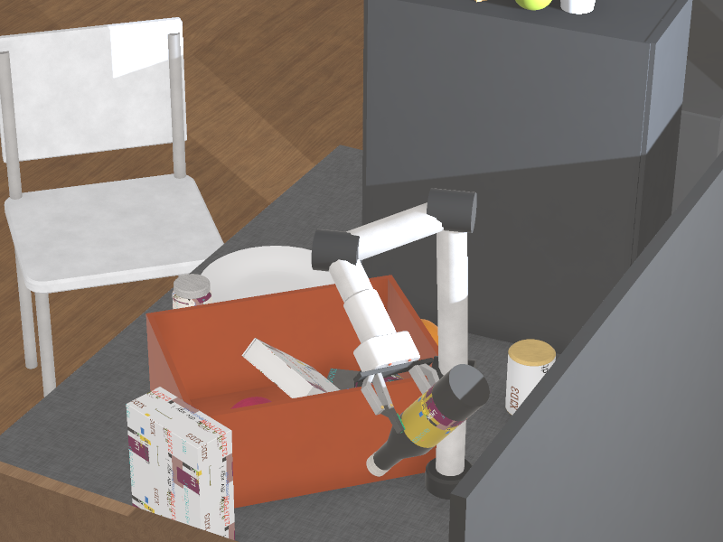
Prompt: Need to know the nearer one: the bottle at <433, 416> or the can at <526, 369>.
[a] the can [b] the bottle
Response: [b] the bottle

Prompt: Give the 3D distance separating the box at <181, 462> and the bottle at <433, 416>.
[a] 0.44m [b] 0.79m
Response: [a] 0.44m

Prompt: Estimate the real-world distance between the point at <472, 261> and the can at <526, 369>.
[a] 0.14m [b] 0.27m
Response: [b] 0.27m

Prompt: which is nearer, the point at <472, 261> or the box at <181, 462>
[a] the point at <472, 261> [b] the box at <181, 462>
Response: [b] the box at <181, 462>

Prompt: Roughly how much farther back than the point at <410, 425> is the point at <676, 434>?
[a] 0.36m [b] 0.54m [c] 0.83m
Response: [b] 0.54m

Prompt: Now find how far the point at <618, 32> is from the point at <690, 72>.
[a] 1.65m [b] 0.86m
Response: [a] 1.65m

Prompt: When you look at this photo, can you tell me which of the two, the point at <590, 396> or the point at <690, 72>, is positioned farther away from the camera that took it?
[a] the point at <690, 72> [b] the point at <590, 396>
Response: [a] the point at <690, 72>

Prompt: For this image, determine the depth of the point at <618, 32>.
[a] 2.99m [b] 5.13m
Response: [a] 2.99m

